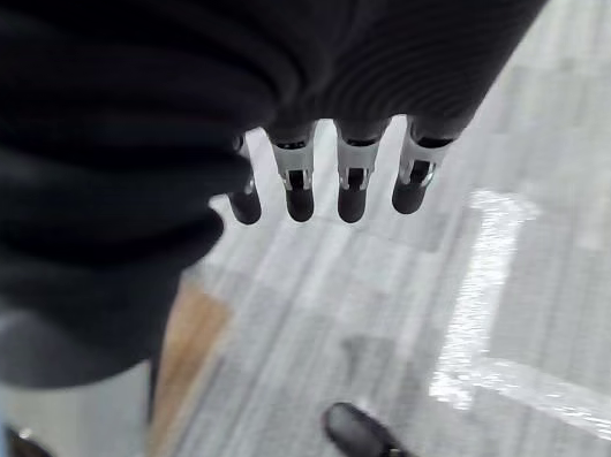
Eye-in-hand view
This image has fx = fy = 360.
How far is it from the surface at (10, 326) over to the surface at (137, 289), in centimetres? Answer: 2.6 cm
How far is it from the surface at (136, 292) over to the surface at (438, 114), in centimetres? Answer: 10.0 cm
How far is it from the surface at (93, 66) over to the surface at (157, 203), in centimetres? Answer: 2.4 cm
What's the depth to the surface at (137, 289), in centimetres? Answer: 7.8 cm
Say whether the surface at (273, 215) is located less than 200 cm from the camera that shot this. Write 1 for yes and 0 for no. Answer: 1
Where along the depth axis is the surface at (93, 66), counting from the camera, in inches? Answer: 2.4 in
